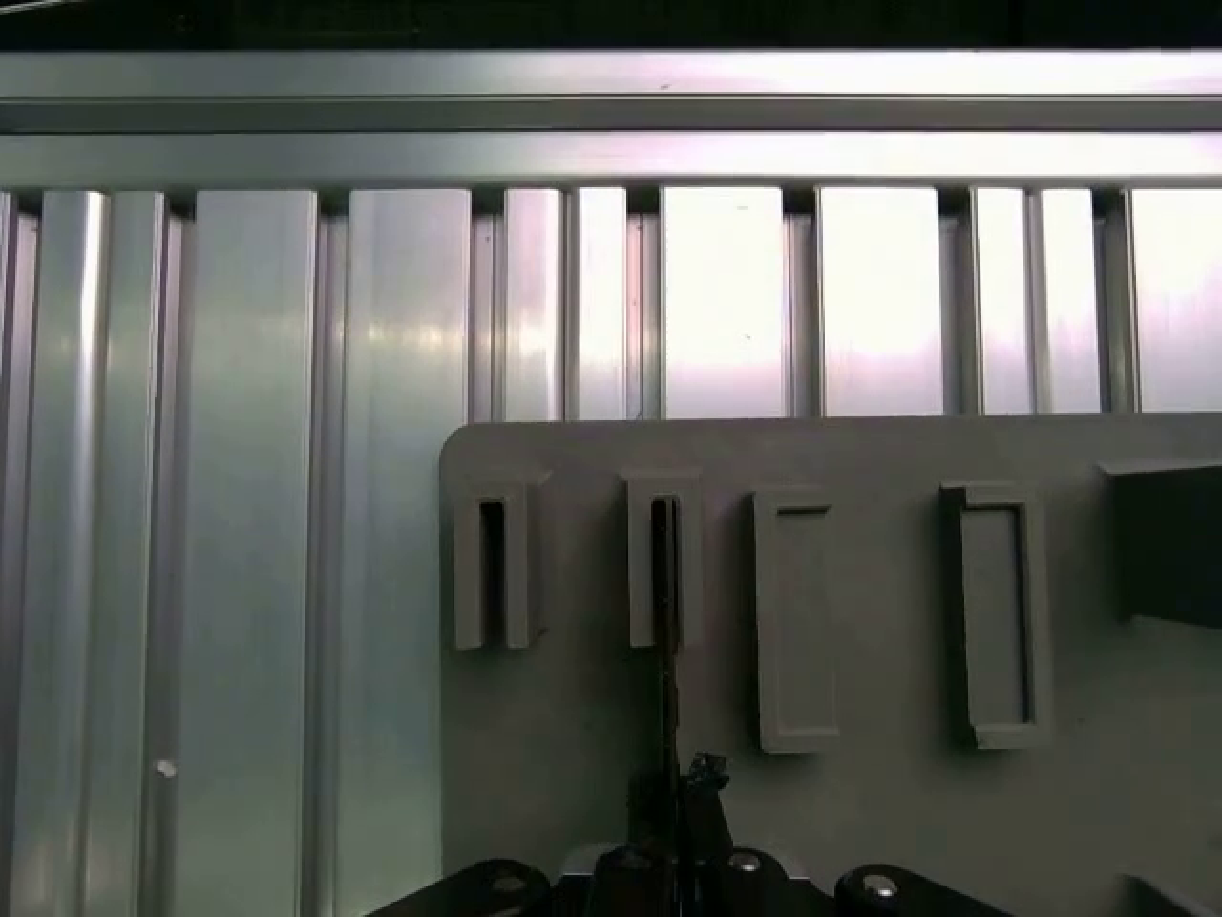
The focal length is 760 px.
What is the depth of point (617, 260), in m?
0.190
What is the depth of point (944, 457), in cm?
18.2
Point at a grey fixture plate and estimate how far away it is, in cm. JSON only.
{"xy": [919, 669], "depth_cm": 17.9}
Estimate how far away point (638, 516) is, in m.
0.167
